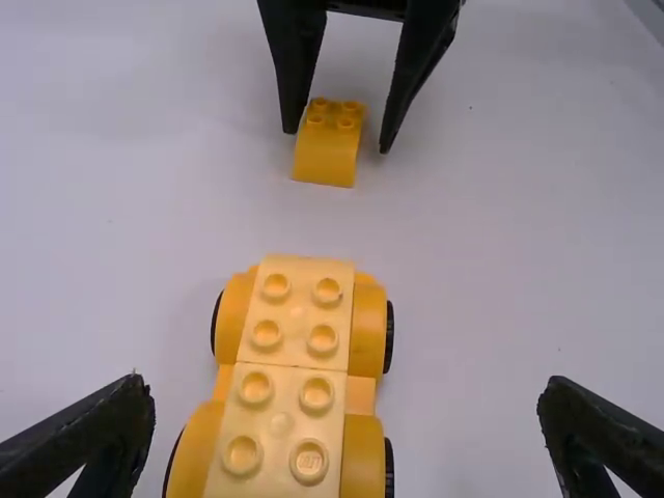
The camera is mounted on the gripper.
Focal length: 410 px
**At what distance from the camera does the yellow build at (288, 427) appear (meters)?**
0.103 m.

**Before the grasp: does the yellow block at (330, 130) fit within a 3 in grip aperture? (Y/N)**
Y.

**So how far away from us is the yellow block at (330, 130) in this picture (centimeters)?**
20.6 cm.

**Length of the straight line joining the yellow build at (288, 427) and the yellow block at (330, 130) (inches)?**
5.8 in.

